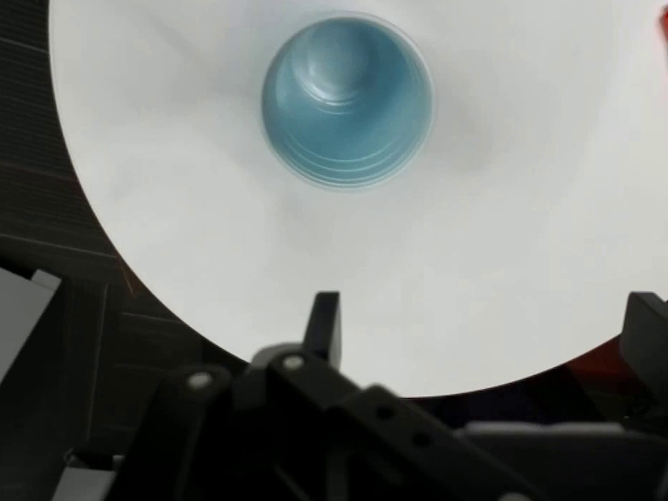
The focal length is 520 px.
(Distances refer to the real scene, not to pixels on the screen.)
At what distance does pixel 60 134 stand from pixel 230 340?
33.45 inches

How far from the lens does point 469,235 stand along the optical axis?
1.531ft

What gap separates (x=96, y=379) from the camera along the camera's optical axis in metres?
1.498

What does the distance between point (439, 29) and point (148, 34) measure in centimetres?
20.3

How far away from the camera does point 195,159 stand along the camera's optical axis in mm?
421

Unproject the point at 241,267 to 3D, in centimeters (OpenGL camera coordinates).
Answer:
(-8.0, -1.5, -47.3)

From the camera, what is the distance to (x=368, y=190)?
438mm

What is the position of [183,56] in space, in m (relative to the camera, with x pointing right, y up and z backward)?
(-0.105, 0.137, -0.382)

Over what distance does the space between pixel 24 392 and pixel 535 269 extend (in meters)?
1.488

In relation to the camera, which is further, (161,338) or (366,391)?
(161,338)

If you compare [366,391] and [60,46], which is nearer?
[366,391]

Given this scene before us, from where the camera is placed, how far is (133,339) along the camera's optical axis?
1431mm

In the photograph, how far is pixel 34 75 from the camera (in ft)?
3.570

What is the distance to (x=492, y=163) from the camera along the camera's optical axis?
16.92 inches

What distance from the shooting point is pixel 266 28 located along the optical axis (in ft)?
1.223

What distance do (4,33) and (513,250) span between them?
1.050 metres

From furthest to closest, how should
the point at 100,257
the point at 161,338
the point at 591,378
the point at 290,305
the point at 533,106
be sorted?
the point at 591,378 → the point at 161,338 → the point at 100,257 → the point at 290,305 → the point at 533,106

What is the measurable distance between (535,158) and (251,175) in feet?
0.773

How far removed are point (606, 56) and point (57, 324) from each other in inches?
54.81

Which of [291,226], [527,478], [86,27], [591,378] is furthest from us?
[591,378]

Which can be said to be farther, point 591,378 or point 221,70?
point 591,378

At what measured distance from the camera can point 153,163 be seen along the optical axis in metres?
0.423

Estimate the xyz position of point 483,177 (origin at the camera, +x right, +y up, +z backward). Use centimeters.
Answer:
(12.7, 6.2, -43.6)
